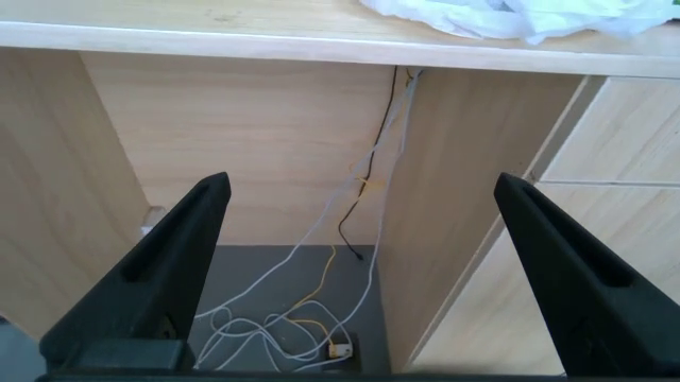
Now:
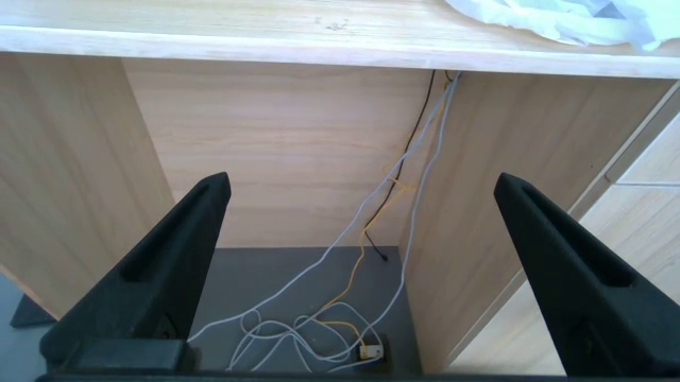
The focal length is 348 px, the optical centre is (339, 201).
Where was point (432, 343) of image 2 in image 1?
[399, 341]
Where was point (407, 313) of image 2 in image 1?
[379, 312]
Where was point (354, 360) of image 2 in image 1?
[323, 358]
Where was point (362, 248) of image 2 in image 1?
[333, 247]
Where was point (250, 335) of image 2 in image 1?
[219, 333]
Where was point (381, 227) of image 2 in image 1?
[354, 225]
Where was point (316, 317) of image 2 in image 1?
[286, 315]
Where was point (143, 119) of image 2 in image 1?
[107, 115]
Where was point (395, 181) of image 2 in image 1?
[364, 180]
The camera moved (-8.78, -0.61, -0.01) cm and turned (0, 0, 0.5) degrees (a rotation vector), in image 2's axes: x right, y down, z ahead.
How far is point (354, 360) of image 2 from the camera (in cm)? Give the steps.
In image 1: (323, 358)
Lens distortion: small
Corrected for the turn = (323, 358) rotated by (0, 0, -0.5) degrees = (324, 358)
Shift in x = 324 - 354 = -30 px
Pixels from centre = 324 - 339 = -15 px
Depth = (focal length * move right - pixels from centre * move ahead) / shift = (348 * (-8.78) - (-15) * (-0.01)) / (-30) = (-3055.44 - 0.15) / (-30) = -3055.59 / (-30) = 101.9 cm
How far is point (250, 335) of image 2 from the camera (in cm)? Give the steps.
In image 1: (219, 333)
Lens distortion: small
Corrected for the turn = (219, 333) rotated by (0, 0, -0.5) degrees = (220, 334)
Shift in x = 220 - 250 = -30 px
Pixels from centre = 220 - 339 = -119 px
Depth = (focal length * move right - pixels from centre * move ahead) / shift = (348 * (-8.78) - (-119) * (-0.01)) / (-30) = (-3055.44 - 1.19) / (-30) = -3056.63 / (-30) = 101.9 cm
